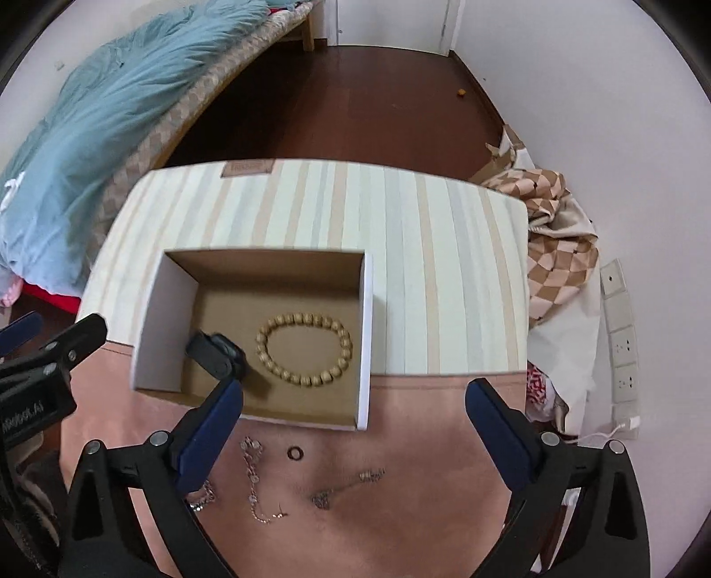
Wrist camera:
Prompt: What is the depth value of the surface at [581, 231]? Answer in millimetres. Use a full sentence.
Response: From where the picture was taken, the surface at [581, 231] is about 462 mm away.

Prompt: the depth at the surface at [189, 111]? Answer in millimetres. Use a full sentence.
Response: In this image, the depth of the surface at [189, 111] is roughly 443 mm.

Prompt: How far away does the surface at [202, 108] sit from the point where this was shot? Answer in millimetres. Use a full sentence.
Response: The surface at [202, 108] is at a depth of 513 mm.

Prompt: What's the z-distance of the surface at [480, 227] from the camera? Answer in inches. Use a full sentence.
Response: The depth of the surface at [480, 227] is 11.2 in.

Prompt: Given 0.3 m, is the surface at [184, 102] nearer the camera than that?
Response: no

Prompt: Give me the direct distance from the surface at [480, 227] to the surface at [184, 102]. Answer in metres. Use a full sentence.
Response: As the crow flies, the surface at [480, 227] to the surface at [184, 102] is 0.677 m.

